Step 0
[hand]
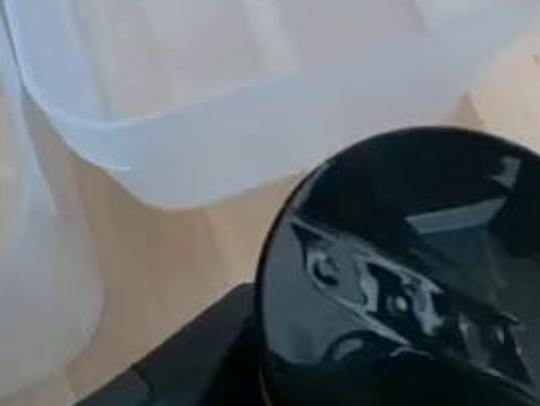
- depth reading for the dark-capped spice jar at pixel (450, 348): 7 cm.
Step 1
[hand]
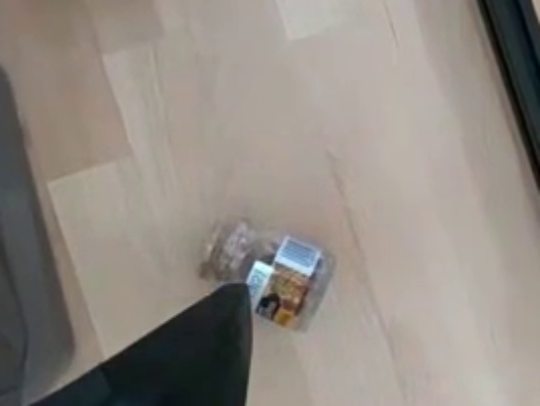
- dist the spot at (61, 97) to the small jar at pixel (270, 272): 15 cm.
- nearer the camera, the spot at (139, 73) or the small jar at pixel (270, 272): The small jar at pixel (270, 272).
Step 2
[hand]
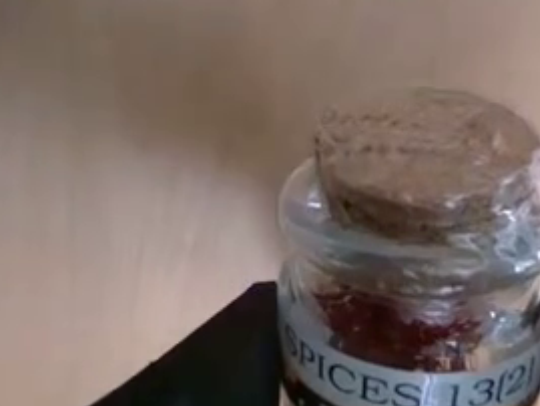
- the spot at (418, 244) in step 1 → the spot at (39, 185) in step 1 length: 20 cm.
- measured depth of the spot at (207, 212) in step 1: 34 cm.
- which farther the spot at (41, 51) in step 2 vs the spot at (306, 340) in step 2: The spot at (41, 51) in step 2.
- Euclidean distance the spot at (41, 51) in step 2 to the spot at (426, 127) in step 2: 7 cm.
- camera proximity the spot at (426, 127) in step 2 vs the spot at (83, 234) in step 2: The spot at (426, 127) in step 2.
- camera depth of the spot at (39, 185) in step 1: 35 cm.
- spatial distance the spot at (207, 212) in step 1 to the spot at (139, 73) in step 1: 8 cm.
